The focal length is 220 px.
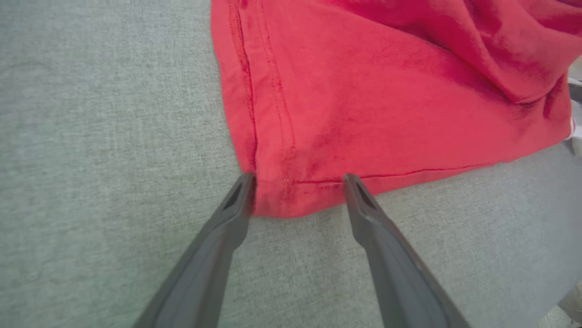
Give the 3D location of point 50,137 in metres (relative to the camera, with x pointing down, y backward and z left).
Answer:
(-0.015, -0.089, 0.104)

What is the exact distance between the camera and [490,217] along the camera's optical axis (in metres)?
0.149

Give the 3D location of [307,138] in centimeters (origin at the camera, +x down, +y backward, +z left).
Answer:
(-1.8, -11.3, -0.8)

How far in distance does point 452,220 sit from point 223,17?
0.191m

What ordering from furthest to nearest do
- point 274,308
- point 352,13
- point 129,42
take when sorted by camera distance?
point 352,13 > point 129,42 > point 274,308

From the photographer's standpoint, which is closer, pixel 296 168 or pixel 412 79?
pixel 296 168

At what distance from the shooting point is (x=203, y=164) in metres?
0.104

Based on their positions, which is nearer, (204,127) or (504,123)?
(204,127)

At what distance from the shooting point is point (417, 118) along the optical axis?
0.151 metres

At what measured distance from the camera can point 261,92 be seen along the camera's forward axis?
0.384 ft

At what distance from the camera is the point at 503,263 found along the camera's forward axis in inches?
5.54

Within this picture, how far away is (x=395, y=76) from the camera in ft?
0.514

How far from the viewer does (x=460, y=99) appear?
166 millimetres

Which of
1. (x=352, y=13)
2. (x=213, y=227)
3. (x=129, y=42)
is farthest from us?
(x=352, y=13)

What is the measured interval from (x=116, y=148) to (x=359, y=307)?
13.5 cm

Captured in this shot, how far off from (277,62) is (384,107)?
7.5 cm

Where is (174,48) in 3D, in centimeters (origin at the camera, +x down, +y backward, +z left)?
(-7.0, -12.2, 6.7)

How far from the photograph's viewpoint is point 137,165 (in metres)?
0.095

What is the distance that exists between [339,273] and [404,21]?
0.579 feet

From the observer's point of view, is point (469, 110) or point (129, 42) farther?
point (469, 110)

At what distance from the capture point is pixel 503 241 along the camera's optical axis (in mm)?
146

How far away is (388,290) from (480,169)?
15.5 cm

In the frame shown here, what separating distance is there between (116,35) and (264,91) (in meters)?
0.088
